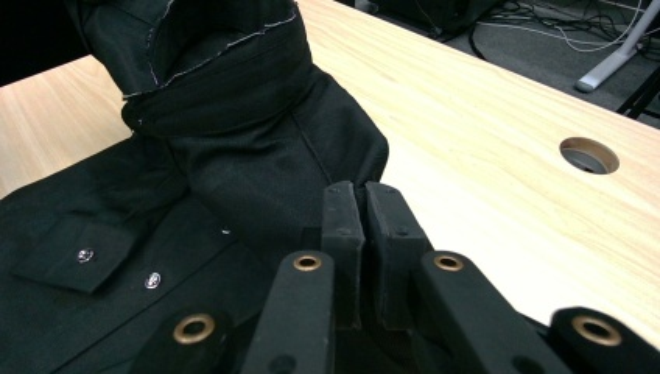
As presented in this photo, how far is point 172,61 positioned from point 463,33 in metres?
1.86

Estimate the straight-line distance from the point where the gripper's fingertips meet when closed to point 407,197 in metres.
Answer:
0.18

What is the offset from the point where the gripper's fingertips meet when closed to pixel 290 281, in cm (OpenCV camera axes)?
(-1.6, 1.2, -4.7)

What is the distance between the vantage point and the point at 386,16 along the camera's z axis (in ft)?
6.12

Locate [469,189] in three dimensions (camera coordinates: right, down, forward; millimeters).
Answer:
(121, 2, 291)

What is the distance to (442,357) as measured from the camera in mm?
61

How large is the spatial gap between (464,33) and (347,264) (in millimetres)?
1958

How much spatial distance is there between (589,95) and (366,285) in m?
1.71

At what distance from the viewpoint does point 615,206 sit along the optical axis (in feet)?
0.91

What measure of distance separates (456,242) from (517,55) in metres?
1.68

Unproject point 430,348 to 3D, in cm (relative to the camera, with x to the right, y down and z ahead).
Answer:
(1.9, 3.1, 6.5)

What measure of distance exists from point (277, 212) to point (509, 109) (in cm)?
31.0

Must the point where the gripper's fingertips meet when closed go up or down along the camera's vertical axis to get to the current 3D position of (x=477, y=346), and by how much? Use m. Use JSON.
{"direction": "down", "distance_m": 0.017}

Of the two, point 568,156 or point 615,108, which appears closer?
point 568,156

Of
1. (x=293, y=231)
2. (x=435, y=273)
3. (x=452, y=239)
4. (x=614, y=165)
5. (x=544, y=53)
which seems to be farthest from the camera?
(x=544, y=53)

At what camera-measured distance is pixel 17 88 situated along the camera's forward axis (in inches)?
16.26

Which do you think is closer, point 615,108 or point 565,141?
point 565,141

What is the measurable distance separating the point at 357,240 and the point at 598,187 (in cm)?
31.0

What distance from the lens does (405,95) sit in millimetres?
379

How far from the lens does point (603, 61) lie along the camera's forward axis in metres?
1.47

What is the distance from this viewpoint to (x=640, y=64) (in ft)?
4.98

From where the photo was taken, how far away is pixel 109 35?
7.87 inches

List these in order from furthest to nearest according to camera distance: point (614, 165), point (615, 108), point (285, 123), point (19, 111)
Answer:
point (615, 108)
point (19, 111)
point (614, 165)
point (285, 123)

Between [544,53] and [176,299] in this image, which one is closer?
[176,299]

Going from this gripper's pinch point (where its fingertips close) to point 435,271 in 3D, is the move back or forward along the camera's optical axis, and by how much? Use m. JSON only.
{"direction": "back", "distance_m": 0.045}

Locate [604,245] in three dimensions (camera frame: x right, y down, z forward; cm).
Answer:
(20.8, 4.5, 25.4)

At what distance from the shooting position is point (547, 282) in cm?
23.6
